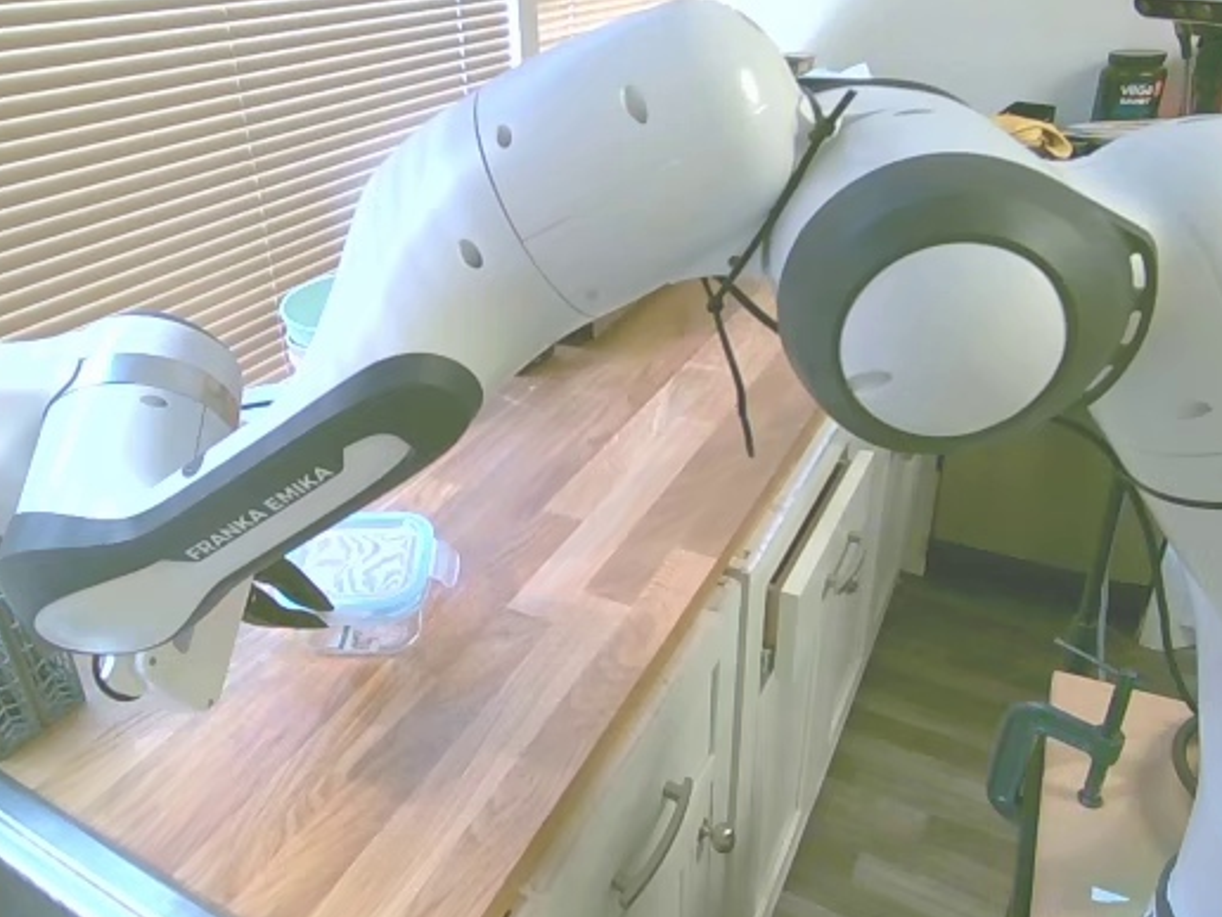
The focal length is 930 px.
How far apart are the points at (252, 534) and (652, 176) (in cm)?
22.9
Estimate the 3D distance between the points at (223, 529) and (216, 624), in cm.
25.4
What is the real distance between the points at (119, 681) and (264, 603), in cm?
12.4
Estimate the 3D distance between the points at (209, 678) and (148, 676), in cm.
5.0
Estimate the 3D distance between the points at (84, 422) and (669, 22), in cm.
32.5
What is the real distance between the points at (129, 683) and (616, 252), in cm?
42.2
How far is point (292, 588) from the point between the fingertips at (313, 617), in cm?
4.5
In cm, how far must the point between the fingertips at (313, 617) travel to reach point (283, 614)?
4.9
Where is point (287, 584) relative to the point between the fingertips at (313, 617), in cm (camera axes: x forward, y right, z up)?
-3.7, -1.1, 3.4
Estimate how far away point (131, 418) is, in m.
0.454
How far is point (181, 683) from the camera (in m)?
0.592
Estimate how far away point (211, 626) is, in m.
0.620
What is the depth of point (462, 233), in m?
0.364
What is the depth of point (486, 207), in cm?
35.9
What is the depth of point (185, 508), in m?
0.395
